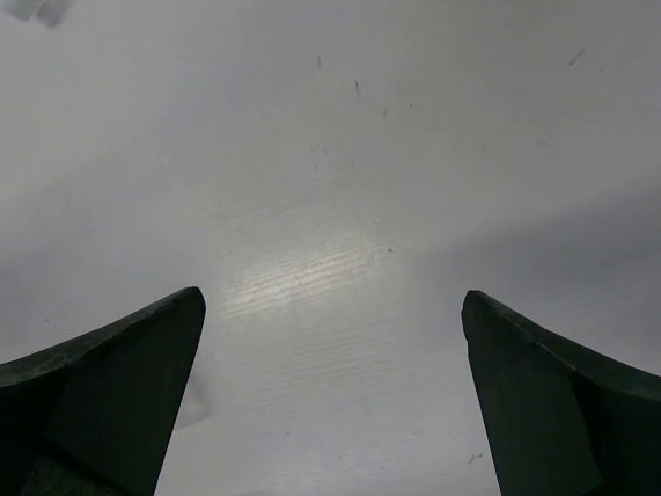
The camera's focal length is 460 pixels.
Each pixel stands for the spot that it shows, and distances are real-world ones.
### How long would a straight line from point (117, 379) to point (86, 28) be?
I get 40.8 cm.

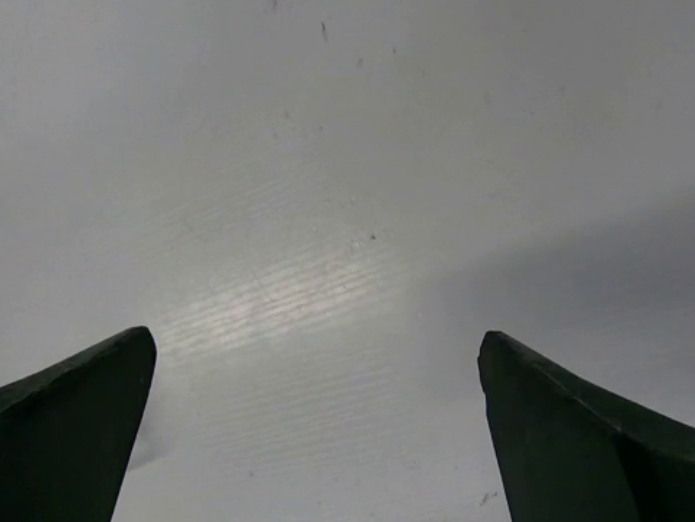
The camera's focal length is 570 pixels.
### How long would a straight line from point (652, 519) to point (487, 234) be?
I get 24.4 cm.

